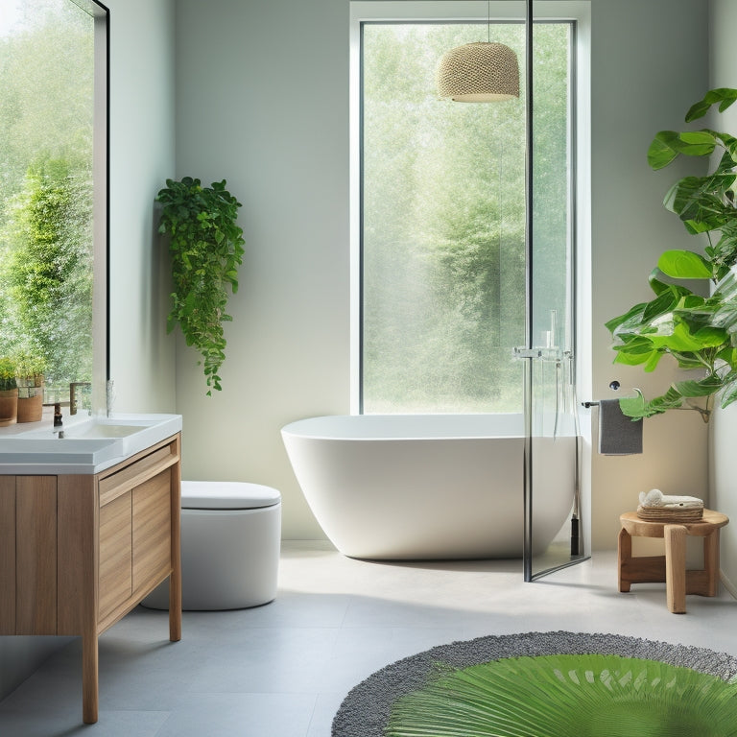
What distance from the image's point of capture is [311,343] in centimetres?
480

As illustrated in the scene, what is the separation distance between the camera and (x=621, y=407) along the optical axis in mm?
4203

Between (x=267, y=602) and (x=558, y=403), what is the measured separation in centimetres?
164

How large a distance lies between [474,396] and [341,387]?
882 millimetres

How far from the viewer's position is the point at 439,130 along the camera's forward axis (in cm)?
518

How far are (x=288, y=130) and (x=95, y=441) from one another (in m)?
2.76

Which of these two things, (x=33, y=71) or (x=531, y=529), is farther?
(x=531, y=529)

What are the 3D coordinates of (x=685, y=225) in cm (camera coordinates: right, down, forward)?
(154, -70, 434)

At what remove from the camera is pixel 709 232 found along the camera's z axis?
4.27 m

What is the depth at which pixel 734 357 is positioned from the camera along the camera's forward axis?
147 inches

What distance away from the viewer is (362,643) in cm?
329

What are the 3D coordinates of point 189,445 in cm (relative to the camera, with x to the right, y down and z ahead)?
(-96, 42, 479)

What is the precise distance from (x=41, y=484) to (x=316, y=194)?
2.73 meters

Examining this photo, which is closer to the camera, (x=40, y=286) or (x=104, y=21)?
(x=40, y=286)

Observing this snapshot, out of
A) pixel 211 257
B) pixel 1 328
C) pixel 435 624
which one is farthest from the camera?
pixel 211 257

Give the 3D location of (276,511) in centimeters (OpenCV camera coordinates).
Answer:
(-38, 60, 372)

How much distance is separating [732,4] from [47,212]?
3.25 metres

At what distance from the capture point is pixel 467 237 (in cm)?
520

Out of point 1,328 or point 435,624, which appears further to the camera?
point 435,624

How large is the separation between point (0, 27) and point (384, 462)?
2355mm

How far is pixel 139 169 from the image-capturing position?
13.7 feet

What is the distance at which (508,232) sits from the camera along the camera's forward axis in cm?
517

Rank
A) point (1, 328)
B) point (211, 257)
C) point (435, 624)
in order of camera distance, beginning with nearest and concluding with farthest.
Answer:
point (1, 328) → point (435, 624) → point (211, 257)
